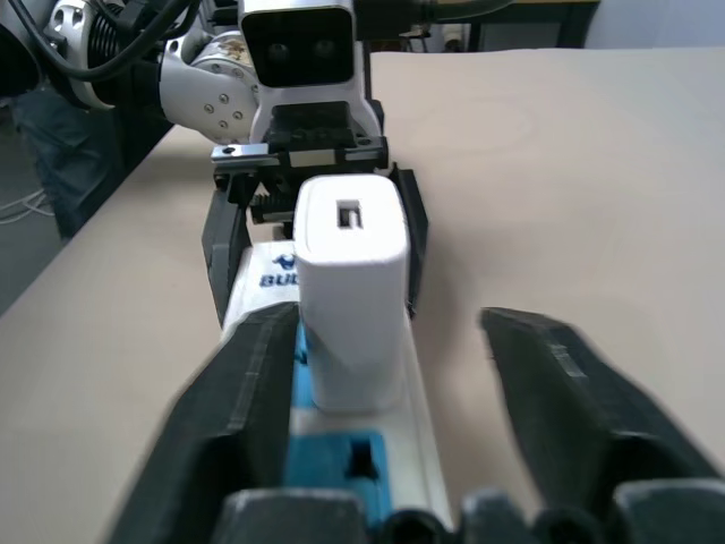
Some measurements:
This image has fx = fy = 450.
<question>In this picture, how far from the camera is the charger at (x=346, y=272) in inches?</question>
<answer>About 3.8 in from the camera.</answer>
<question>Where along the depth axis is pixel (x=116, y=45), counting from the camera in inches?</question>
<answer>Pixel (x=116, y=45) sits about 10.1 in away.</answer>
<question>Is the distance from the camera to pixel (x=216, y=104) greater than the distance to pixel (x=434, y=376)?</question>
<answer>Yes.</answer>
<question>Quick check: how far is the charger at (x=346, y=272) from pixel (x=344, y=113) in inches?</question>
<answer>4.6 in or so.</answer>
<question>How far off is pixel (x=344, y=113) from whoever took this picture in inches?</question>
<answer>Roughly 7.5 in from the viewpoint.</answer>
